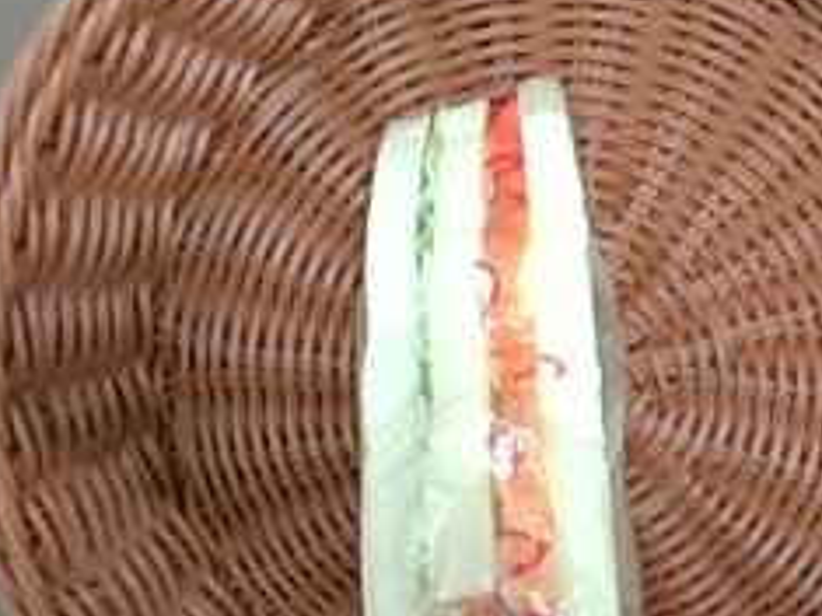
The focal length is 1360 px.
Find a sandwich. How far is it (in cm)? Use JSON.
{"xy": [498, 404], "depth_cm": 26.0}
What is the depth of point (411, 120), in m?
0.328
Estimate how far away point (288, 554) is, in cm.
37.0
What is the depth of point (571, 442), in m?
0.259
